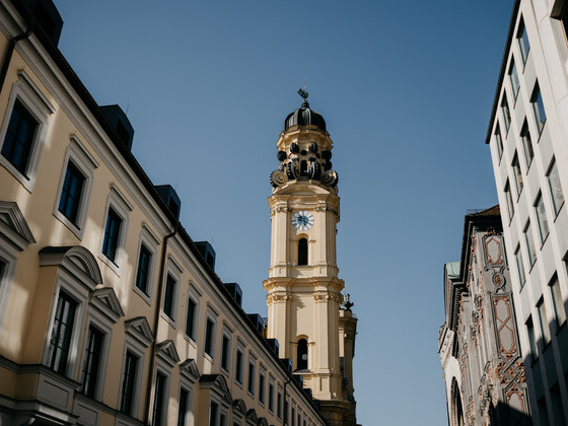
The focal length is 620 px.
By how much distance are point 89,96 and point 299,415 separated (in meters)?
31.6

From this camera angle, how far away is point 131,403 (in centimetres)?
1809

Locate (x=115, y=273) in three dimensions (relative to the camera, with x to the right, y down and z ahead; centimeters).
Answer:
(-473, 169, 1750)

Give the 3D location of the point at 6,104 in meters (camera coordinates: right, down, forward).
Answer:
(-5.73, -2.23, 12.98)

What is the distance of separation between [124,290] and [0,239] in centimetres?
578

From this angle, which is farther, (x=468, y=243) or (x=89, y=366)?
(x=468, y=243)

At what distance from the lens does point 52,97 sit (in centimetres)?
1486

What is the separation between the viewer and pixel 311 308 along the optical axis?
6075 cm

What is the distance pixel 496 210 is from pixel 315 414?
23182 millimetres

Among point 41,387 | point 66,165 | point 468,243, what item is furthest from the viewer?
point 468,243

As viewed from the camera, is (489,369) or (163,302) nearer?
(163,302)

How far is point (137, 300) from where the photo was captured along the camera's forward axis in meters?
18.8

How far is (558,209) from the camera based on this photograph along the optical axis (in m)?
19.5

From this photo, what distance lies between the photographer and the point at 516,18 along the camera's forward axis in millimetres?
23130

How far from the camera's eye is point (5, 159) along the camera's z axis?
1273 centimetres

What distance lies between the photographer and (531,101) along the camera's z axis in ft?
72.0

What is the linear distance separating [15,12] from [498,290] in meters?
25.0

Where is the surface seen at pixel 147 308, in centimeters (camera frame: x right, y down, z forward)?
(-425, 299, 1946)

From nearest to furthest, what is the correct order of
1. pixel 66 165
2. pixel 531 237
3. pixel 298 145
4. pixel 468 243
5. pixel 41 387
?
1. pixel 41 387
2. pixel 66 165
3. pixel 531 237
4. pixel 468 243
5. pixel 298 145

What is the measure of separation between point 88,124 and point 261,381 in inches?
795

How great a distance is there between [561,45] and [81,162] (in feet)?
47.9

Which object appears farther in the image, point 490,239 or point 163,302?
point 490,239

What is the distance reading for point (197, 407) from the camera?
2294 centimetres
